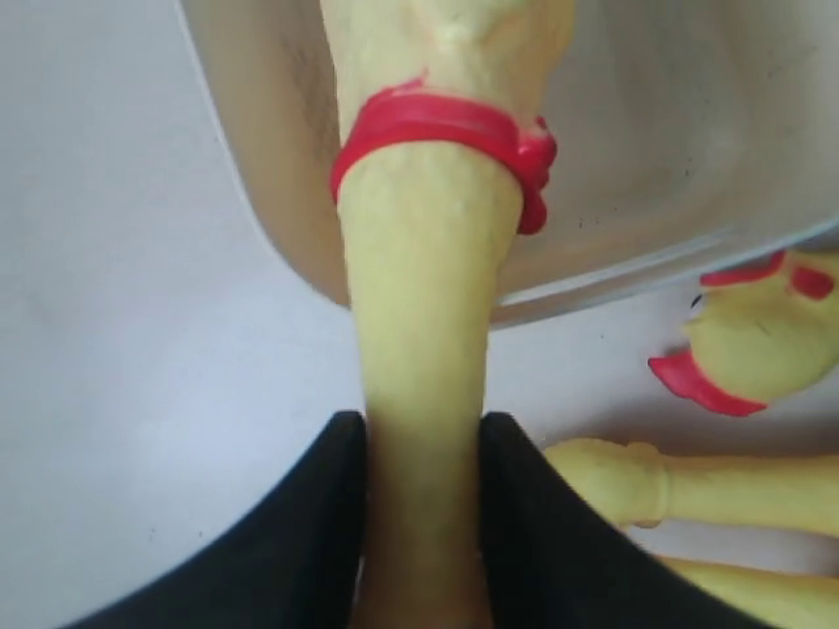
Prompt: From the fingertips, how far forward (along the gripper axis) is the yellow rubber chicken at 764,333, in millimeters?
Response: Still 129 millimeters.

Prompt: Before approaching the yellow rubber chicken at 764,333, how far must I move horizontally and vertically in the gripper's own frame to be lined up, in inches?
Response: It's 5.2 inches to the right and 1.3 inches down in the gripper's frame.

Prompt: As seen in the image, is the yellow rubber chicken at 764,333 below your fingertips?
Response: No.

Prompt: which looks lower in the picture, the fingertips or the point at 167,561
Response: The point at 167,561 is lower in the picture.

